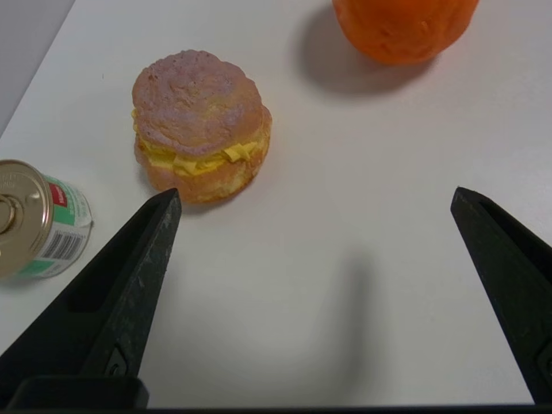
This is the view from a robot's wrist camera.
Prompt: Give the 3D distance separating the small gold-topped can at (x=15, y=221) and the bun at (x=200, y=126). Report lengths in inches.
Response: Approx. 4.8 inches

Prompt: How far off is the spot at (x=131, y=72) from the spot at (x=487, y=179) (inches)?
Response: Approx. 9.2 inches

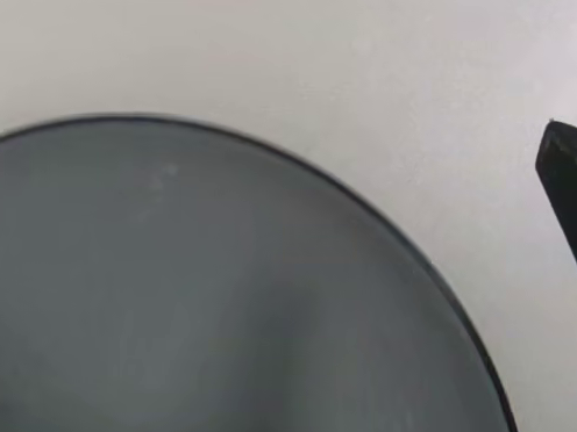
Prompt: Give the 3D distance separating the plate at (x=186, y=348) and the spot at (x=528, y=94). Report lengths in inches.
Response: Approx. 5.1 inches

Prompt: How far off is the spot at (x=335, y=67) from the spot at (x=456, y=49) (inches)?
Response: Approx. 1.5 inches

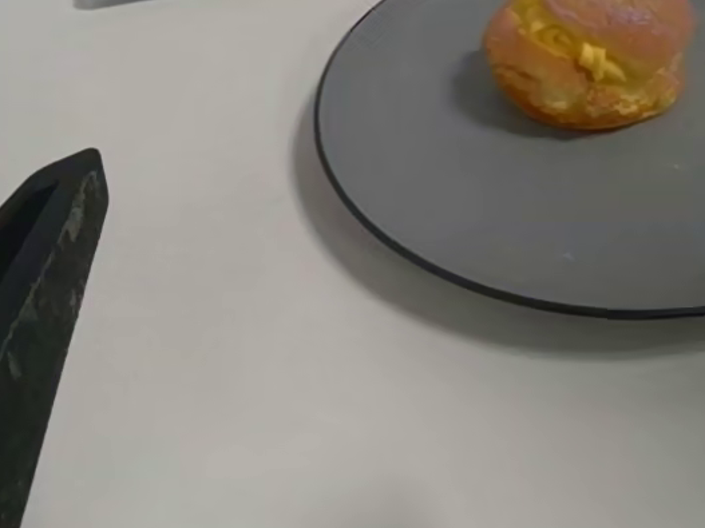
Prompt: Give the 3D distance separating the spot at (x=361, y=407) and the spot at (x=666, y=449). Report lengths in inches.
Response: Approx. 3.5 inches

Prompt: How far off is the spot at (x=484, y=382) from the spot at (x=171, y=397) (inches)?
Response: Approx. 4.0 inches

